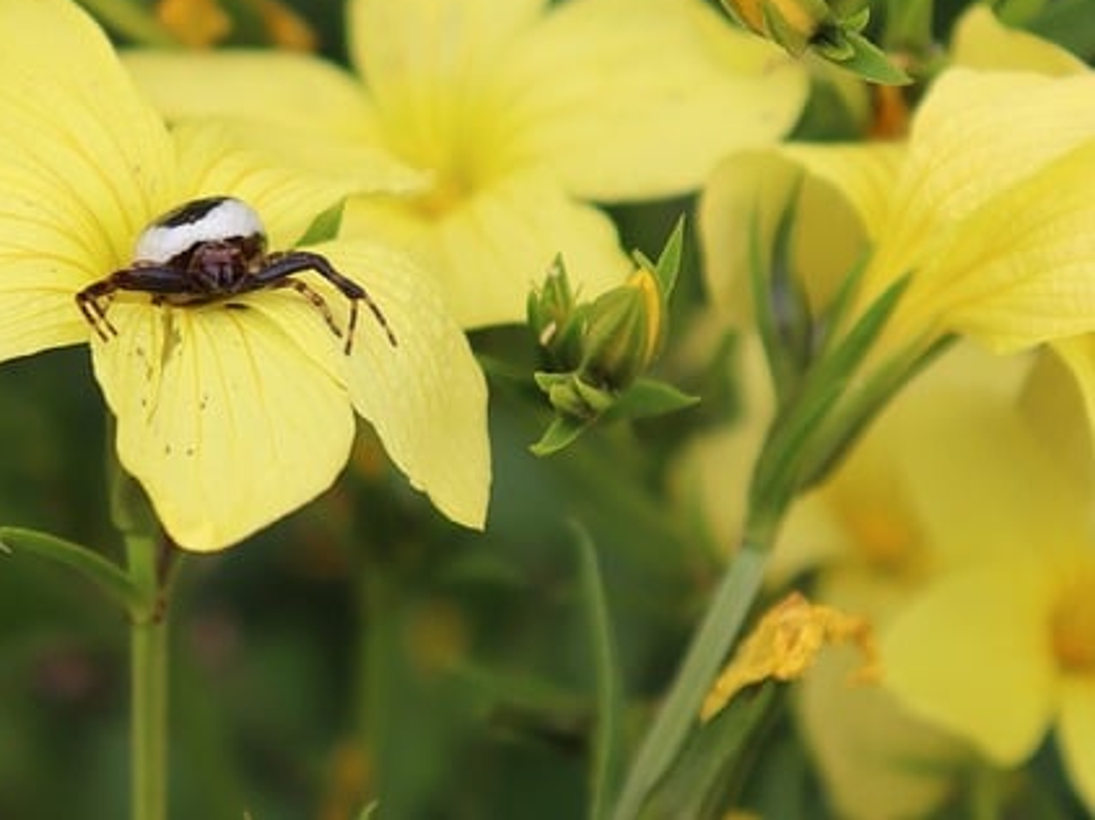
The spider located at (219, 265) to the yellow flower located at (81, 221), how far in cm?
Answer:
1.1cm.
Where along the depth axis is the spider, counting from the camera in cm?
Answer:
19.0cm.
